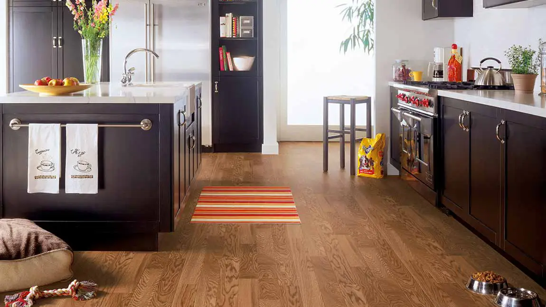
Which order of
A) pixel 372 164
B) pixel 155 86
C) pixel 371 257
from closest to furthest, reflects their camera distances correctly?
pixel 371 257 < pixel 155 86 < pixel 372 164

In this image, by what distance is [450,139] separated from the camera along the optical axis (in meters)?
4.00

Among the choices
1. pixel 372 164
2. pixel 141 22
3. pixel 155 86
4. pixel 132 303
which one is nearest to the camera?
pixel 132 303

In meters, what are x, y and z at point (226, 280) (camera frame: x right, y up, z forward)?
(-0.22, -0.59, 2.92)

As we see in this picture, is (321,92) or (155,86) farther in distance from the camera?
(321,92)

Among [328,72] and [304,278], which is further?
[328,72]

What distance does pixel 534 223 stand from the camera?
8.85 feet

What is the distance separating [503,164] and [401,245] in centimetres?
76

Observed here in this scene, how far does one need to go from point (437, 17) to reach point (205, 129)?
9.89ft

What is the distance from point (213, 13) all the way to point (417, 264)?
4814 millimetres

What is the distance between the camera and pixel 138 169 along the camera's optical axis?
331 cm

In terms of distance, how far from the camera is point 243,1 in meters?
7.16

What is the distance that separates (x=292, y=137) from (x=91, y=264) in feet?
17.4

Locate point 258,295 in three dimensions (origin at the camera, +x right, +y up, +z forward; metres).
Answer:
(-0.07, -0.62, 2.72)

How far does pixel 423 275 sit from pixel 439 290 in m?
0.20

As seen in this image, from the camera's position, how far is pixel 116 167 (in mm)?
3291

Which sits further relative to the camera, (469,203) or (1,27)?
(1,27)

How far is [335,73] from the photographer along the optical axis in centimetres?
813

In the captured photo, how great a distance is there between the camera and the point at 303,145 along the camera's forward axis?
784 centimetres

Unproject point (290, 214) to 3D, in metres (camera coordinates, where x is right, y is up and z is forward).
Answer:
(0.12, -0.42, 4.26)

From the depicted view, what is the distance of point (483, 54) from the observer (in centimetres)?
500

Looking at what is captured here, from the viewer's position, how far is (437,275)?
9.74ft

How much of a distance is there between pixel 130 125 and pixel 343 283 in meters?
1.35
